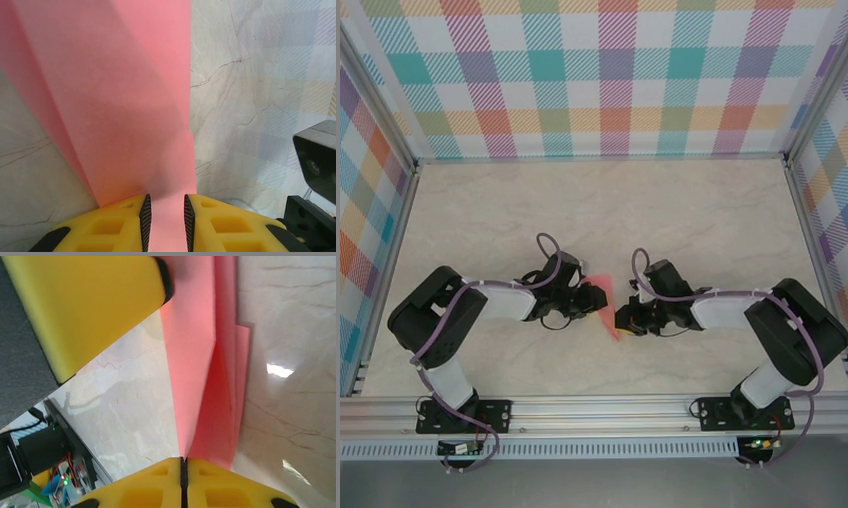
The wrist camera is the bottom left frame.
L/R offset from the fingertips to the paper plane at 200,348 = 0.6 cm right
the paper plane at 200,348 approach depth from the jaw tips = 2.1 cm
